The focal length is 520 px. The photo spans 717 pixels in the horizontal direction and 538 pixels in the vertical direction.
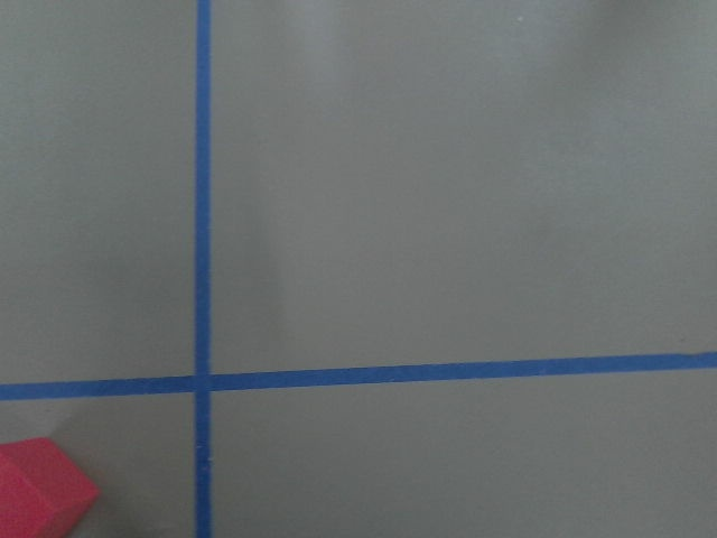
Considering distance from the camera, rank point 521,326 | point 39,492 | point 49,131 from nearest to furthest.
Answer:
point 39,492 < point 521,326 < point 49,131

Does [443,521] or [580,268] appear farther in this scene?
[580,268]

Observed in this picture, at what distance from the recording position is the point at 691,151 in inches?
13.80

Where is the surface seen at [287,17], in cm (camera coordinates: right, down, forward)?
(-5.1, -18.2, 37.2)

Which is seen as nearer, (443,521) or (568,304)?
(443,521)

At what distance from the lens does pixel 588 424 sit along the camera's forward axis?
1.041ft

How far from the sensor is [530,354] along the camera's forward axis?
32.6 centimetres

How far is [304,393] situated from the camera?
1.056 feet

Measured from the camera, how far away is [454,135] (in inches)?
13.93

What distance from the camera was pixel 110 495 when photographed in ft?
1.023

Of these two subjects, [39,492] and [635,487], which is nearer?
[39,492]

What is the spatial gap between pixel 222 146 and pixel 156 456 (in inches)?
8.00

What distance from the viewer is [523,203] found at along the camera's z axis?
13.55 inches

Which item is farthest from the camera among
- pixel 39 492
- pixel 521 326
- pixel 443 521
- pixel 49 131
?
pixel 49 131

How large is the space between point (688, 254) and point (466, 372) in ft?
0.541

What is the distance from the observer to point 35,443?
0.990 feet

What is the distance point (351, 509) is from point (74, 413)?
0.180m

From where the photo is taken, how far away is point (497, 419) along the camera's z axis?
0.318 meters

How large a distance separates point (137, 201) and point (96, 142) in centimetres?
5.2

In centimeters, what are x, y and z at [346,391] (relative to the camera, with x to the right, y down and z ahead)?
(-0.7, 7.5, 32.2)

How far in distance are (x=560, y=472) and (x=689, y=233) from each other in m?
0.176

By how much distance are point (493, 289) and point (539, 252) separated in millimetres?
39

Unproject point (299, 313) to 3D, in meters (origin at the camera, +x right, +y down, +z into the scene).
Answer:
(-0.038, 0.027, 0.331)
